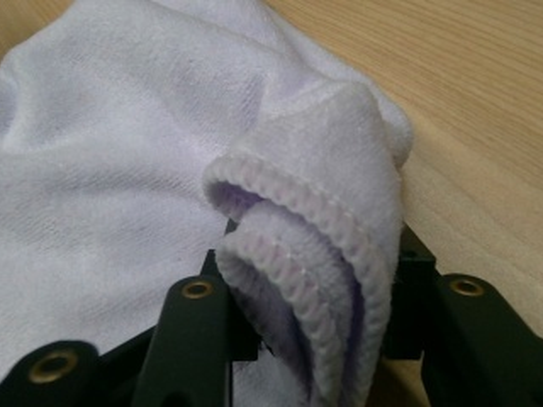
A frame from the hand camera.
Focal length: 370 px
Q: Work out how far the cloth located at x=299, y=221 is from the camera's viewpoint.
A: Approximately 68 mm.
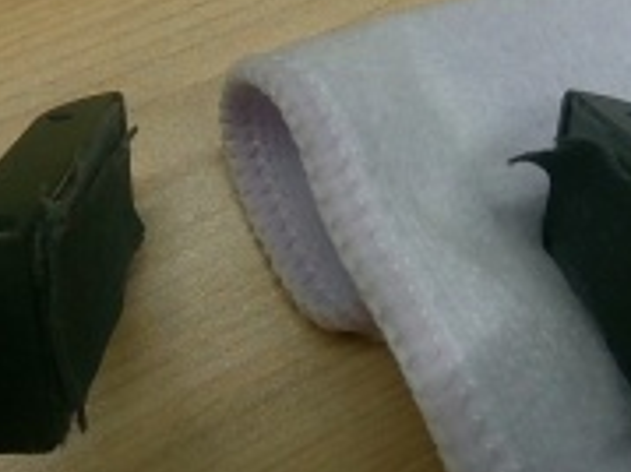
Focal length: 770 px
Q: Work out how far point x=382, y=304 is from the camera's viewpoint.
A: Approximately 81 mm.
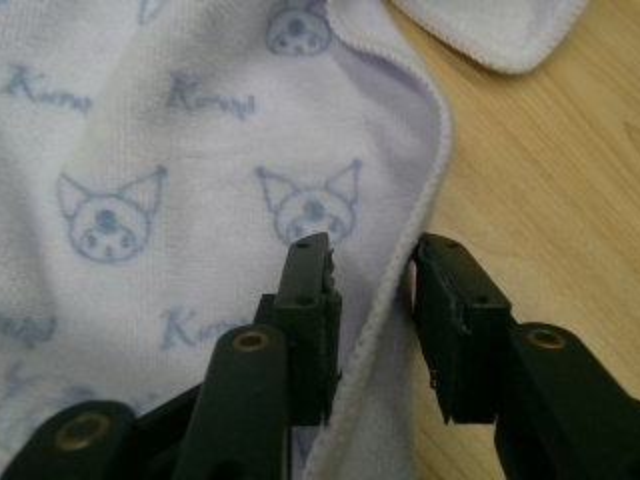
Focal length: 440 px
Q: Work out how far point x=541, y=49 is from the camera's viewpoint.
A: Approximately 138 mm.
